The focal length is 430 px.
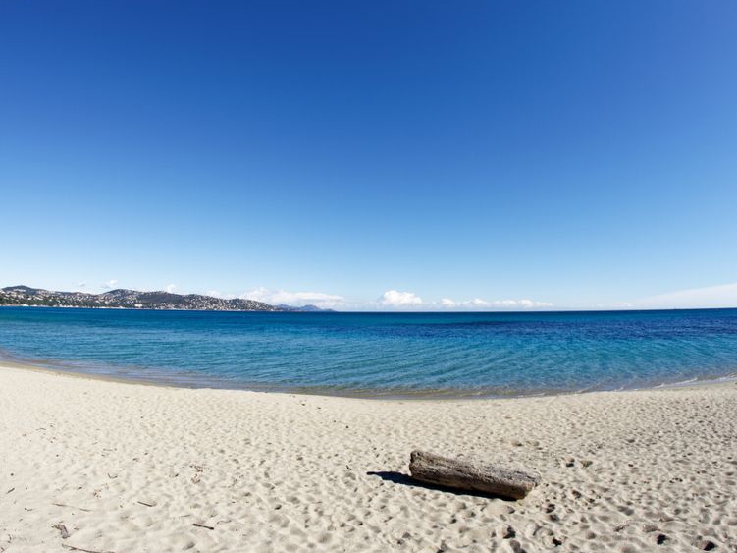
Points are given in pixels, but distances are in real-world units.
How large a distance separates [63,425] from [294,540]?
31.6 feet

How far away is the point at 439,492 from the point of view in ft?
27.1

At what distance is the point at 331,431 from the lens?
1293cm

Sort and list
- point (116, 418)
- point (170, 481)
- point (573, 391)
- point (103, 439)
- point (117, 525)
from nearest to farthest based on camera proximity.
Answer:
point (117, 525)
point (170, 481)
point (103, 439)
point (116, 418)
point (573, 391)

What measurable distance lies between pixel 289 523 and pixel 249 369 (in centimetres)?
2277

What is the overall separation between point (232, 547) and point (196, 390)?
1504 centimetres

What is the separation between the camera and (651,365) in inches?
1256

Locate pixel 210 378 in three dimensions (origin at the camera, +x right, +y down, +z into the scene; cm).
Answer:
(-962, 622, 2500)

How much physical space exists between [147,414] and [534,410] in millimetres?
14108

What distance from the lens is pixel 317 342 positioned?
50.3 metres

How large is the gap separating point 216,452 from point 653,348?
46.0m

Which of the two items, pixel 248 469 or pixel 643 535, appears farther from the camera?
pixel 248 469

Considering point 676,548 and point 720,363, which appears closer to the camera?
point 676,548

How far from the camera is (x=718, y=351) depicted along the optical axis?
40.8m

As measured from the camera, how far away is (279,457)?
1030cm

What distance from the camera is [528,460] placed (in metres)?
10.5

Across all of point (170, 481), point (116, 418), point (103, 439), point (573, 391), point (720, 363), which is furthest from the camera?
point (720, 363)

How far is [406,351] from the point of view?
40583 millimetres

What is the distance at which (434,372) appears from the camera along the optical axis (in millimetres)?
27528

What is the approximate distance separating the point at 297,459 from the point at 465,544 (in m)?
4.99

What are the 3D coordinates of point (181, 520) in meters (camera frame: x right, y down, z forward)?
(-3.05, 3.95, 6.65)

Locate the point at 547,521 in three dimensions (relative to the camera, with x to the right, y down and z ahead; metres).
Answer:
(2.84, 3.96, 7.14)

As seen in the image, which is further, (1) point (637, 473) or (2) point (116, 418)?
(2) point (116, 418)
